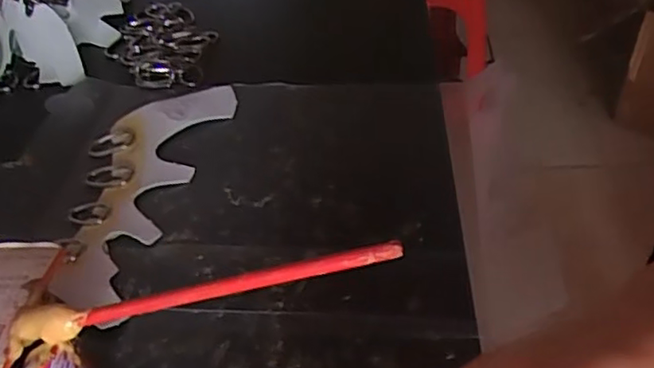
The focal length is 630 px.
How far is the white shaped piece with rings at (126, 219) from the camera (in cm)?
40.6
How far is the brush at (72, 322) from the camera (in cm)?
22.8
